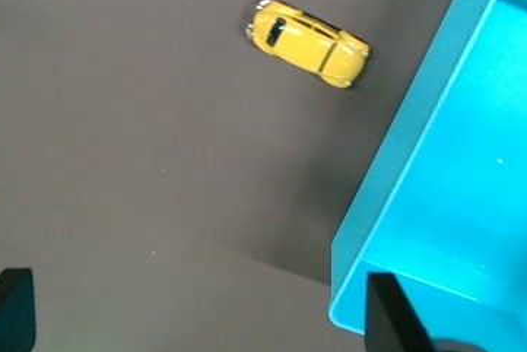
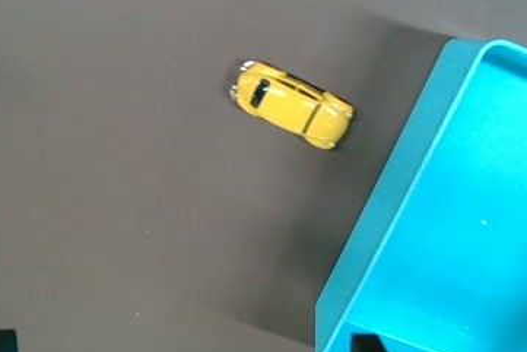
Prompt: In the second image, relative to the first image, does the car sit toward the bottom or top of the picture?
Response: Bottom.

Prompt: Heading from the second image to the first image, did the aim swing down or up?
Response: Down.

